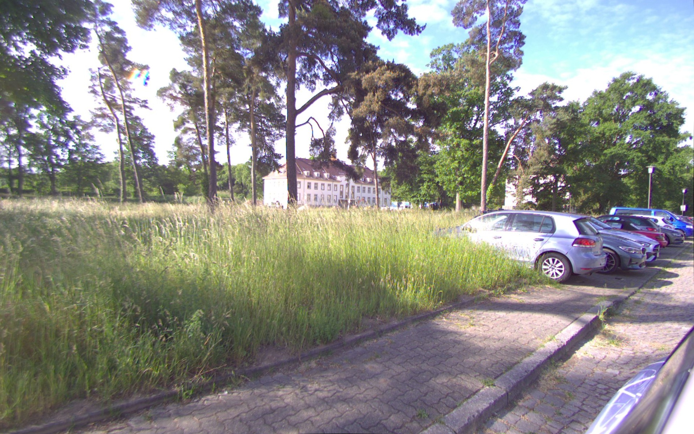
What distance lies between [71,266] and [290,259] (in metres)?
2.14

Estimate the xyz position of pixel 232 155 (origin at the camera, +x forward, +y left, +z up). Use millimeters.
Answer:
(47316, 14545, 7256)

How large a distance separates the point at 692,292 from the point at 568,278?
2117mm

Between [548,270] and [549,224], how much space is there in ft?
3.43

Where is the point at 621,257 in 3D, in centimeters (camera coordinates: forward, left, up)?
(889, -693, -106)

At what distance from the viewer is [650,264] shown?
10778mm

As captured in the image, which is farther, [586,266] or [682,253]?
[682,253]

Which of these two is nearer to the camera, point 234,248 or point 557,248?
point 234,248

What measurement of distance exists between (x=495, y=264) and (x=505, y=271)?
24 centimetres

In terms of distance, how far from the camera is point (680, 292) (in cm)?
694

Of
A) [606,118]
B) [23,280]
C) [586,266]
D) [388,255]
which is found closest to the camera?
[23,280]

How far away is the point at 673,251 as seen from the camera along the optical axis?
47.8 feet

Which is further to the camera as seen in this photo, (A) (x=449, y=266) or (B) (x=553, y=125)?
(B) (x=553, y=125)

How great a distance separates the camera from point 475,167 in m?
59.2

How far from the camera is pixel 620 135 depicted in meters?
66.6

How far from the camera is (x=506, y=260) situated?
22.1 feet

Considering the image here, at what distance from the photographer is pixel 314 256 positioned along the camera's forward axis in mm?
4760

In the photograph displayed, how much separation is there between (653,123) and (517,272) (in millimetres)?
78710

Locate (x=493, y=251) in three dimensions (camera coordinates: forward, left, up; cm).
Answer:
(701, -296, -72)

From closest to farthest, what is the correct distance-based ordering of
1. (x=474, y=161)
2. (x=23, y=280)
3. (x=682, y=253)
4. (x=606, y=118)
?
(x=23, y=280)
(x=682, y=253)
(x=474, y=161)
(x=606, y=118)

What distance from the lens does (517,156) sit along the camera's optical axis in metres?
54.7

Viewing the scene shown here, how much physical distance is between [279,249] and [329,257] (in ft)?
2.47

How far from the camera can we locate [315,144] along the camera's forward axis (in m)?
14.8
